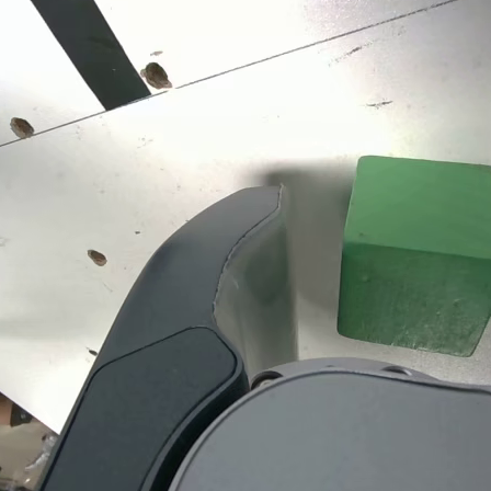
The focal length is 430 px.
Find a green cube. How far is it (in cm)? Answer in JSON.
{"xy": [429, 257], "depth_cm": 10.1}
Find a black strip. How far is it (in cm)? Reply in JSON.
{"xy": [72, 15], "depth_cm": 12.4}
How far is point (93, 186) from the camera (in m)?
0.17
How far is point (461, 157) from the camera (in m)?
0.12
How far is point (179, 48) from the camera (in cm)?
12.3
